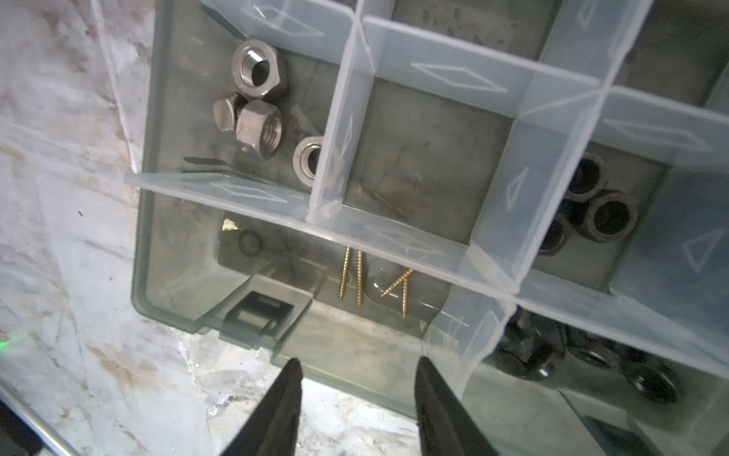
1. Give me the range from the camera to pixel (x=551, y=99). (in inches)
3.4
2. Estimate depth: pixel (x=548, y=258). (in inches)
5.3
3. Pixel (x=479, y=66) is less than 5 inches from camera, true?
yes
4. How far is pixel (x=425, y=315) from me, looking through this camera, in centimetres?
15.1
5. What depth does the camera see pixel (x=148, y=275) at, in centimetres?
12.0
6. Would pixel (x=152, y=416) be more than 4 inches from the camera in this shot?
yes
